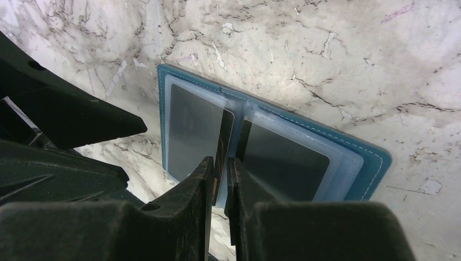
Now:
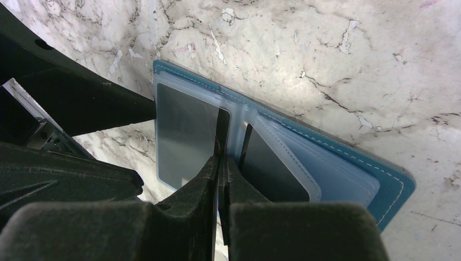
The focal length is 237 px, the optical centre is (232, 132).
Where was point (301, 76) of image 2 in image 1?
[292, 79]
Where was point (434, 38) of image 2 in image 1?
[393, 46]
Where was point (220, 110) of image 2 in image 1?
[225, 111]
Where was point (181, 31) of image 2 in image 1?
[184, 42]
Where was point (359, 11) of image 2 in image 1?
[336, 25]
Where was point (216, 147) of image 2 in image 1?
[220, 146]
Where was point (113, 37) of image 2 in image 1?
[118, 49]
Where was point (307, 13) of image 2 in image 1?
[295, 27]
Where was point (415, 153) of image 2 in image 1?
[386, 137]
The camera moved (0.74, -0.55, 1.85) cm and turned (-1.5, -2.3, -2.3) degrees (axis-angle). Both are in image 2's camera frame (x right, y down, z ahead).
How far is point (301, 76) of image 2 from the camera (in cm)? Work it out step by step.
In image 1: (292, 79)
Lens distortion: small
Without the rotation = (292, 79) rotated by (1.5, 2.3, 2.3) degrees = (305, 75)
Parallax in x = 305 - 301 = 4 px, too small to triangulate
Estimated depth ~ 10.5 cm
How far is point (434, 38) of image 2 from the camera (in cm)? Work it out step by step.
In image 1: (393, 46)
Lens distortion: small
Without the rotation = (393, 46) rotated by (1.5, 2.3, 2.3) degrees = (413, 43)
Parallax in x = 413 - 434 = -21 px
Pixels from centre = 413 - 232 = 181 px
Depth = (focal length * move right - pixels from centre * move ahead) / parallax = (237 * 0.74 - 181 * 1.85) / (-21) = (175.38 - 334.85) / (-21) = -159.47 / (-21) = 7.6 cm
